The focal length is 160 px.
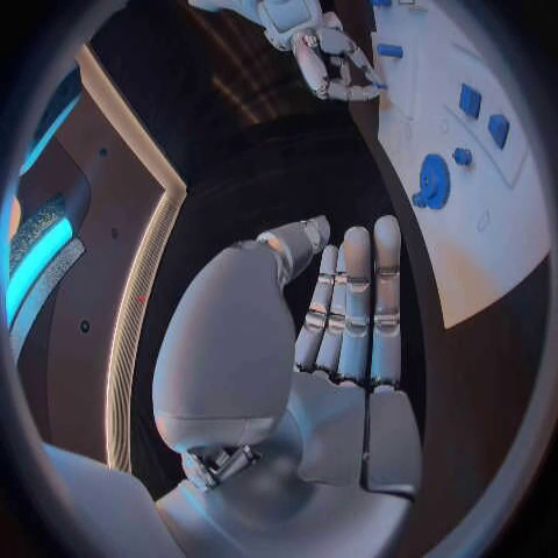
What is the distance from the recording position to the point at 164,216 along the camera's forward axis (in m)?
1.26

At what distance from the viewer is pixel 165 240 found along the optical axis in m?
1.22

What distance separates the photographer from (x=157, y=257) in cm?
113.2

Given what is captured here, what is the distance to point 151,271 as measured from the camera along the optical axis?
107.3 cm

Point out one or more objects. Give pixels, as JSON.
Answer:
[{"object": "round blue knob", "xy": [433, 181]}]

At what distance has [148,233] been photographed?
1119 millimetres

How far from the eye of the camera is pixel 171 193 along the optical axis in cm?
136.4

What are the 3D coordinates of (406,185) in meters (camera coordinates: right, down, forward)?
(0.259, -0.157, 0.245)

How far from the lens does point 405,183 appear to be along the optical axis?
0.25m

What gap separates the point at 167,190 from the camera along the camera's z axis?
134.6cm
